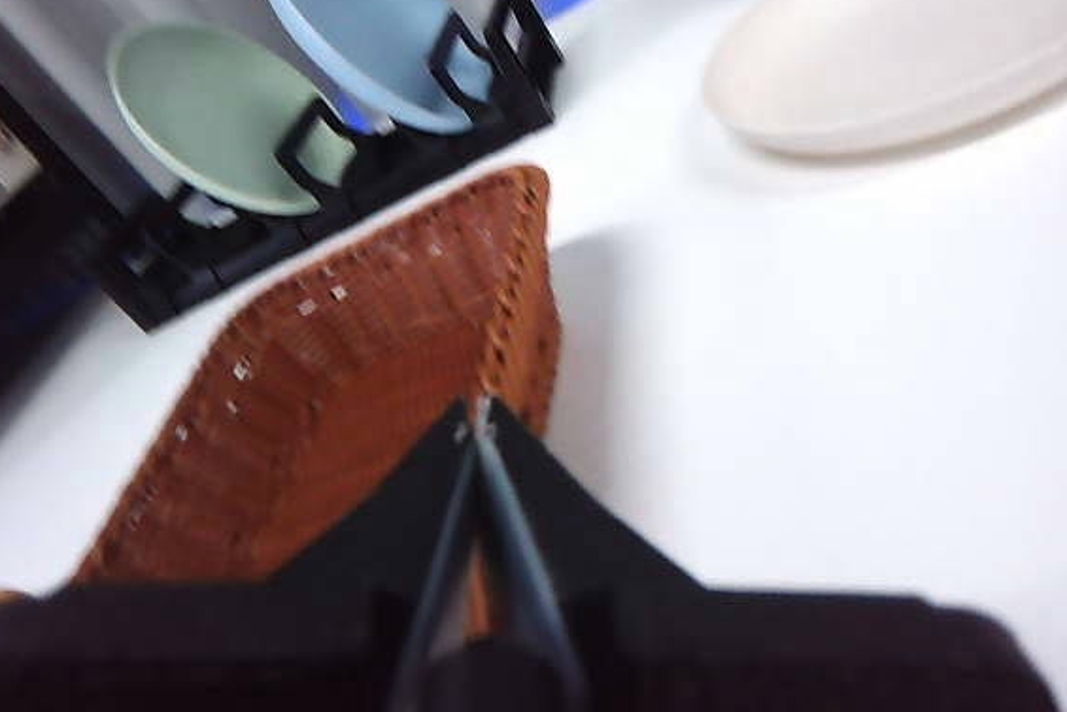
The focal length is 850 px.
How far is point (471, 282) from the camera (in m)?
0.414
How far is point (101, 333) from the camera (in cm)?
83.5
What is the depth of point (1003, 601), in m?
0.197
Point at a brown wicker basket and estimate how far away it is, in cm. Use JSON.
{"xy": [331, 372], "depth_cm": 44.9}
